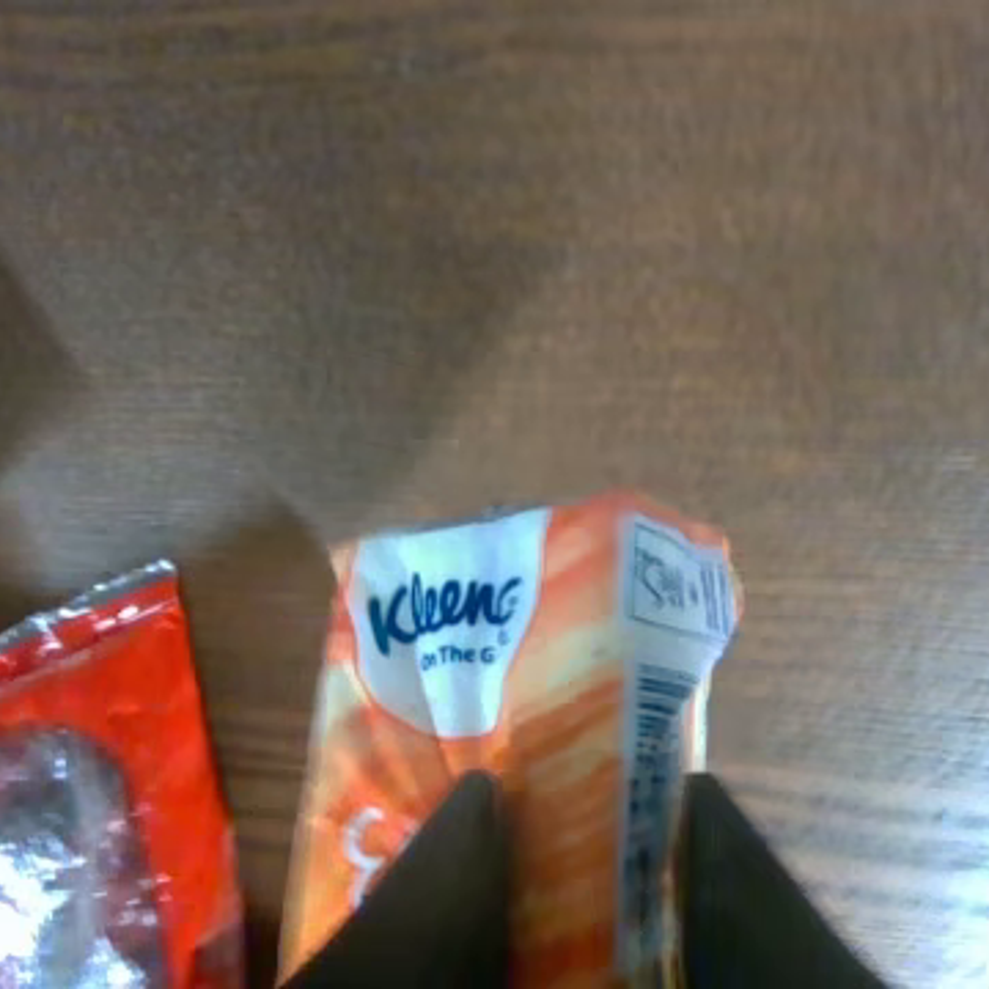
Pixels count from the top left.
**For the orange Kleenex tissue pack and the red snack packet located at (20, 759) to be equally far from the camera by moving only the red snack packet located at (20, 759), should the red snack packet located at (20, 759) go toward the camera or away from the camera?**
toward the camera

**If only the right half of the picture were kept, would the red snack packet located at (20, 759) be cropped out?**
yes

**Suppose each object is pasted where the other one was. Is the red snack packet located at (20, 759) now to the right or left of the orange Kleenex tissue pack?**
right

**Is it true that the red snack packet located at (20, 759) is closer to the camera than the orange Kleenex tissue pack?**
no

